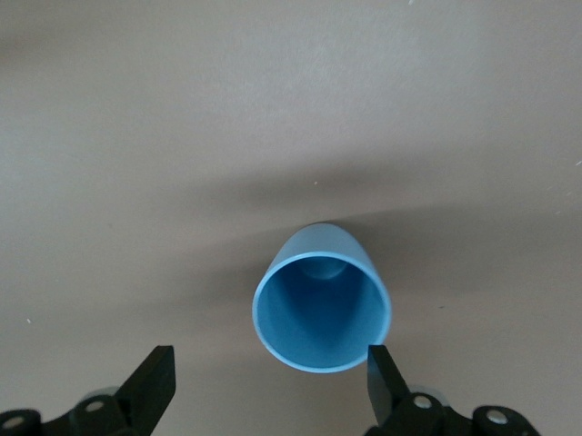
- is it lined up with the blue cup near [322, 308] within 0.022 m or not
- no
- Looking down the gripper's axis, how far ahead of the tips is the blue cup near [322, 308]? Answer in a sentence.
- The blue cup near [322, 308] lies ahead of the gripper tips, along the gripper axis, by 0.126 m.
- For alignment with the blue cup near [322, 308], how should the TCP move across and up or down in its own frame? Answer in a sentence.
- The alignment correction needed for the blue cup near [322, 308] in gripper coordinates is 0.034 m right and 0.020 m down.
